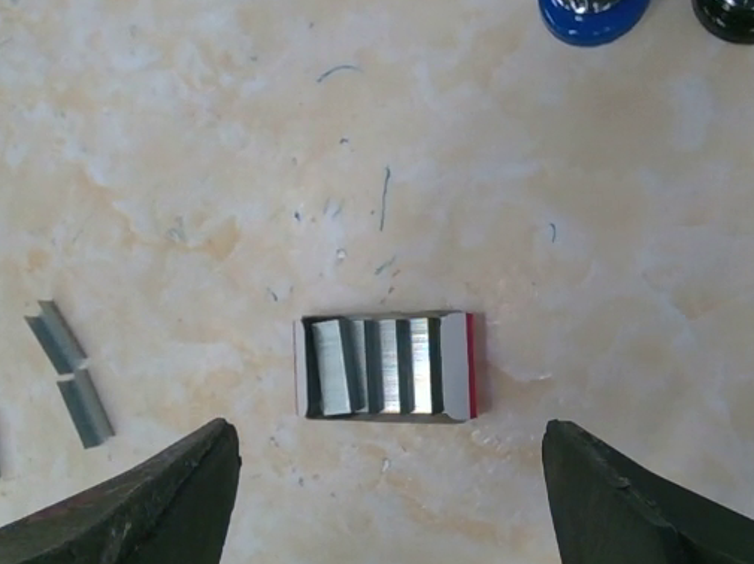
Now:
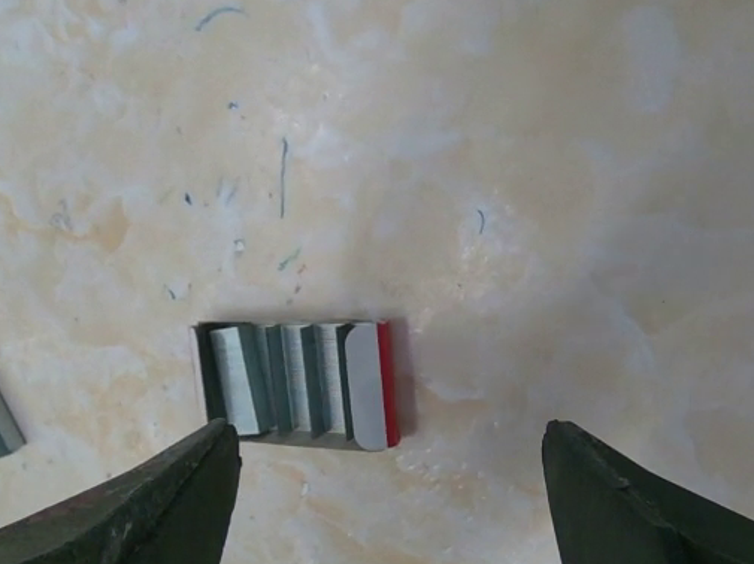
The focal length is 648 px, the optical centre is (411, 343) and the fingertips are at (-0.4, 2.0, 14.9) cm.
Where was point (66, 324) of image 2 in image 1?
[169, 324]
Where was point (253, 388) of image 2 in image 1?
[347, 374]
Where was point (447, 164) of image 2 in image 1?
[525, 188]
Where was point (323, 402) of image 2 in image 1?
[409, 385]
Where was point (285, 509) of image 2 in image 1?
[366, 485]
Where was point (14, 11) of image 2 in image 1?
[154, 64]
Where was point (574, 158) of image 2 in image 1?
[629, 184]
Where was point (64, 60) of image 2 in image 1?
[196, 103]
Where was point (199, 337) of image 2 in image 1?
[303, 329]
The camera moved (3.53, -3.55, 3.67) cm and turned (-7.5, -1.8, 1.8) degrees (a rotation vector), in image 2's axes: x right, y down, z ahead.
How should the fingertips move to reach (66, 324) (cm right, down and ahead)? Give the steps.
Match in image 1: (169, 324)
Lens distortion: small
Corrected for the turn = (169, 324) rotated by (7.5, 1.8, -1.8) degrees = (187, 246)
Disparity in x = 187 - 66 = 121 px
Pixels from centre = 187 - 411 = -224 px
Depth = (focal length * move right - pixels from centre * move ahead) / disparity = (648 * 3.53 - (-224) * 3.67) / 121 = (2287.44 - (-822.08)) / 121 = 3109.52 / 121 = 25.7 cm
Right of the camera = (x - centre x) * depth / focal length = (66 - 411) * 25.7 / 648 = -13.7 cm
Down from the camera = (y - centre y) * depth / focal length = (324 - 343) * 25.7 / 648 = -0.8 cm
Offset = (right, down, depth) - fingertips = (-13.7, -0.8, 25.7) - (-0.4, 2.0, 14.9) = (-13.3, -2.8, 10.8) cm
Between the fingers? no
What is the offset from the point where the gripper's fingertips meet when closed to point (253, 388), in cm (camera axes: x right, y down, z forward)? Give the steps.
Match in image 1: (347, 374)
Lens distortion: small
Corrected for the turn = (347, 374) rotated by (7.5, 1.8, -1.8) degrees = (367, 291)
Disparity in x = 367 - 253 = 114 px
Pixels from centre = 367 - 411 = -44 px
Depth = (focal length * move right - pixels from centre * move ahead) / disparity = (648 * 3.53 - (-44) * 3.67) / 114 = (2287.44 - (-161.48)) / 114 = 2448.92 / 114 = 21.5 cm
Right of the camera = (x - centre x) * depth / focal length = (253 - 411) * 21.5 / 648 = -5.2 cm
Down from the camera = (y - centre y) * depth / focal length = (388 - 343) * 21.5 / 648 = 1.5 cm
Offset = (right, down, depth) - fingertips = (-5.2, 1.5, 21.5) - (-0.4, 2.0, 14.9) = (-4.8, -0.5, 6.6) cm
Between the fingers? no
